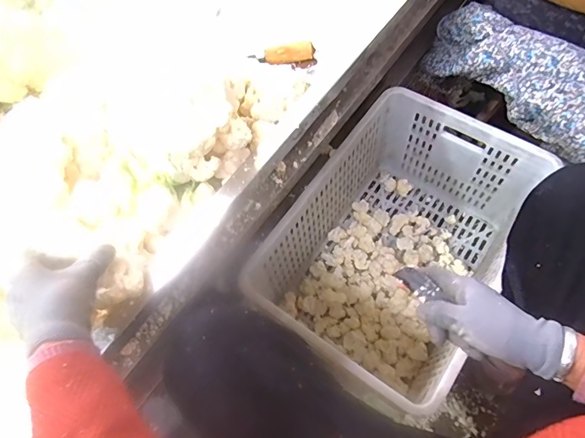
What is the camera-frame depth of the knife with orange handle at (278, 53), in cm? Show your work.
Edges: (247, 57), (315, 52)
True size across the view ≈ 11.9 cm
Apparent size = √((315 − 247)² + (57 − 52)²) = 68 px
Focal length ≈ 410 px
Distance = focal length × true size / apparent size = 410 × 11.9 / 68 = 71.8 cm
